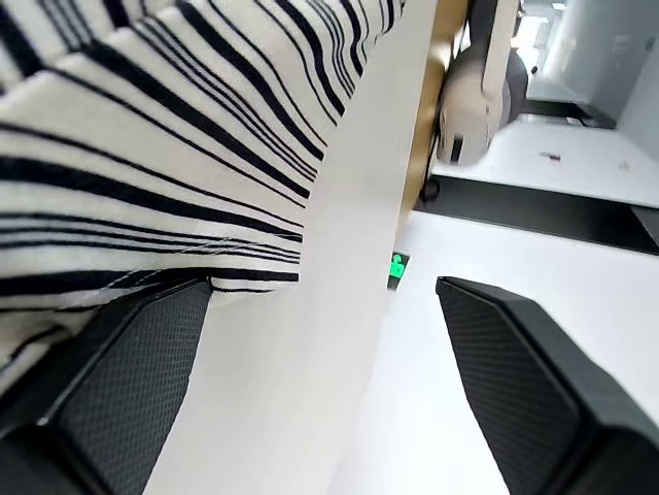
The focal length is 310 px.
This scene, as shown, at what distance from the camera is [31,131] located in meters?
0.055

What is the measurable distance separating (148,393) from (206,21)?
92 millimetres

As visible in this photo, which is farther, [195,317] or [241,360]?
[241,360]

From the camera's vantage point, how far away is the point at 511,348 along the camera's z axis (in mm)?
64

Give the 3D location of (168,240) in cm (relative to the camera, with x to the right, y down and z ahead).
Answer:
(-4.3, -0.7, 8.6)

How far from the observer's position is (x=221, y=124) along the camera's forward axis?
3.62 inches

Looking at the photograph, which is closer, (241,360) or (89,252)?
(89,252)

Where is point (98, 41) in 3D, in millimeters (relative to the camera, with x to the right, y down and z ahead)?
(-45, -45, 61)

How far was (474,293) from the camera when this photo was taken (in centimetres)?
7.9

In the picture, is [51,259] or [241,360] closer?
[51,259]

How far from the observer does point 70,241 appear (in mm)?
66

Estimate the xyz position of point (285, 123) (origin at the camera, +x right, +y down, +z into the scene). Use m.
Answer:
(-0.016, -0.056, 0.122)

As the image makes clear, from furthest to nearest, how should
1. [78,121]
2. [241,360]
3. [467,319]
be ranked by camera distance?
[241,360], [467,319], [78,121]

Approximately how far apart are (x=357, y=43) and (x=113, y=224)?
143mm

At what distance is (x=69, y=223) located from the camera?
0.065 m

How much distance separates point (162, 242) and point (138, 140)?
0.084 feet

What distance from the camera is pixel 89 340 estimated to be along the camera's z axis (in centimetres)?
5.9

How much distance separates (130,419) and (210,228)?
0.183 ft

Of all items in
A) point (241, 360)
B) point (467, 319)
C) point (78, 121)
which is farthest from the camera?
point (241, 360)

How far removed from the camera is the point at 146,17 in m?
0.068

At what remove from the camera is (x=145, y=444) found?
67mm

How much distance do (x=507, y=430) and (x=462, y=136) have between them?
46.6 cm

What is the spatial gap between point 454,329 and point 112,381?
84mm
